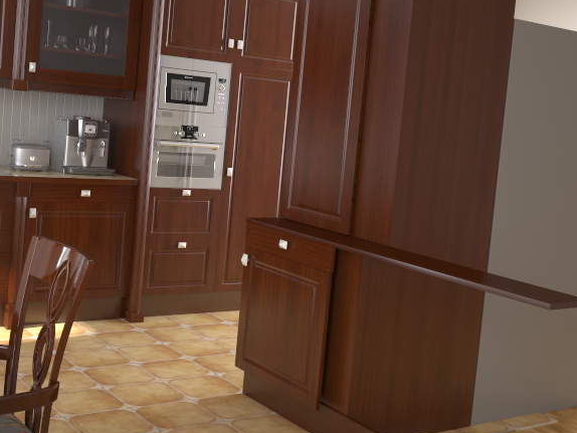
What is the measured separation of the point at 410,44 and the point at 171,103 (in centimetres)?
214

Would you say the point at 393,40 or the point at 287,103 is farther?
the point at 287,103

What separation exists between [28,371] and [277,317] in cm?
123

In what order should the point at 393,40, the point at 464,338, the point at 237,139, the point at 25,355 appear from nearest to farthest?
1. the point at 393,40
2. the point at 464,338
3. the point at 25,355
4. the point at 237,139

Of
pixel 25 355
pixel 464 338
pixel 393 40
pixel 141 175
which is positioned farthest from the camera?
pixel 141 175

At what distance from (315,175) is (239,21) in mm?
1861

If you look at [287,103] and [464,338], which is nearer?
[464,338]

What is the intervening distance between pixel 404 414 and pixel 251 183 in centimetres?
228

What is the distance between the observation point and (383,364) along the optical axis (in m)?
3.50

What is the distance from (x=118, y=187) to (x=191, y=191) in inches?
18.3

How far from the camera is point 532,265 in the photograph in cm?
392

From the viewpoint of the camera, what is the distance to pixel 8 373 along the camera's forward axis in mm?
2064

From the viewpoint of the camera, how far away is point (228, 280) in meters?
5.55

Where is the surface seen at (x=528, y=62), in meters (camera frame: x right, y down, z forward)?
(1.02, -0.66, 3.72)

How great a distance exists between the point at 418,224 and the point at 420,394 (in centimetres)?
71

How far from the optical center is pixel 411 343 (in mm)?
3569

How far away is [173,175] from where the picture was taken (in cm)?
522

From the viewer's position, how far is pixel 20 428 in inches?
75.0

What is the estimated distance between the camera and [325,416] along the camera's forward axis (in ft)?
11.6

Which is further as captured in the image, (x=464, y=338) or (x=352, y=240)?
(x=464, y=338)

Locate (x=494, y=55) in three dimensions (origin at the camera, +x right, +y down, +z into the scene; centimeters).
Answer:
(84, -66, 360)

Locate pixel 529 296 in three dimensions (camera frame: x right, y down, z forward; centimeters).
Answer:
(72, 24, 262)

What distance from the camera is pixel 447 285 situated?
364 centimetres
